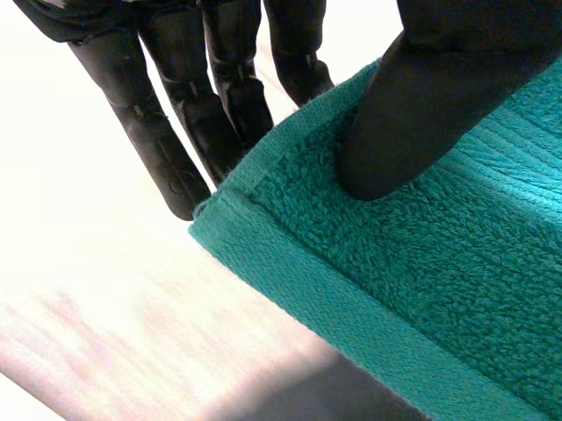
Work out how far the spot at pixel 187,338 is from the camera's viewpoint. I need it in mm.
About 500 mm from the camera.
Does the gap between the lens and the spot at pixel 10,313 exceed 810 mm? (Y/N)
N
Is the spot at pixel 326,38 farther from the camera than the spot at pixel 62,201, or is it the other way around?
That would be the spot at pixel 326,38.
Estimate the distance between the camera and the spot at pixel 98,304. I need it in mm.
Close to 485 mm.
